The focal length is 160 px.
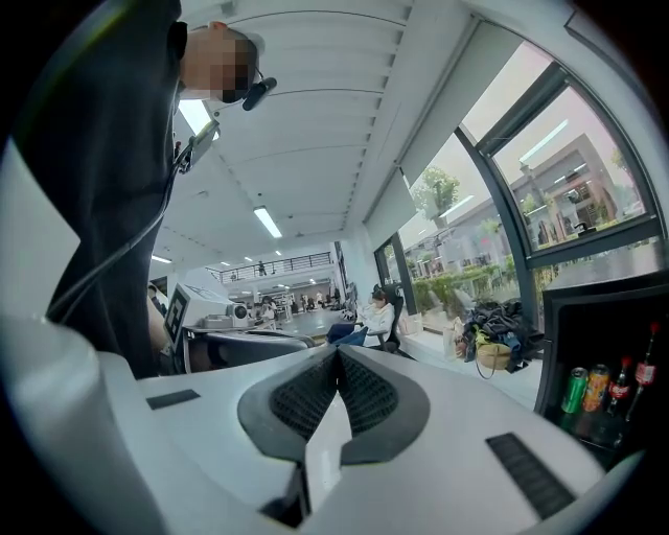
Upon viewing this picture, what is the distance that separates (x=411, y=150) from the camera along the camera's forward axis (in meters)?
1.463

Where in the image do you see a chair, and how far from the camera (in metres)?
(393, 322), 1.932 metres

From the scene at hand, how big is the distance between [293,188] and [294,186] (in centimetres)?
5.4

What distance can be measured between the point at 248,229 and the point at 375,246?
9.164ft

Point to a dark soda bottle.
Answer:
(623, 389)

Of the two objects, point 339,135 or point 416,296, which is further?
point 416,296

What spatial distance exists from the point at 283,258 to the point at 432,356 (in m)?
3.880

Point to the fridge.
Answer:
[627,312]

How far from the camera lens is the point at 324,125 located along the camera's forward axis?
1419 mm

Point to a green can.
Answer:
(574, 391)

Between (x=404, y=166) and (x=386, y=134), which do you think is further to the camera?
(x=404, y=166)

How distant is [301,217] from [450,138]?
2920 millimetres

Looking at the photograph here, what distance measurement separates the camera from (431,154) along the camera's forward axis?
47.10 inches

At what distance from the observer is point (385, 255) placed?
309.4 centimetres

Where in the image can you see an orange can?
[596, 387]

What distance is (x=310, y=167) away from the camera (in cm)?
202.2

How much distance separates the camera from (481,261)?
1.066 metres

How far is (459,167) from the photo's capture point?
40.51 inches

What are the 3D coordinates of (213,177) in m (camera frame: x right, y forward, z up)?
(-1.657, 1.679, 1.253)

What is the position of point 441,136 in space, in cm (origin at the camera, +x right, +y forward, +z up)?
(95.6, 99.7, 117.7)

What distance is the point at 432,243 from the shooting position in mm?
1681
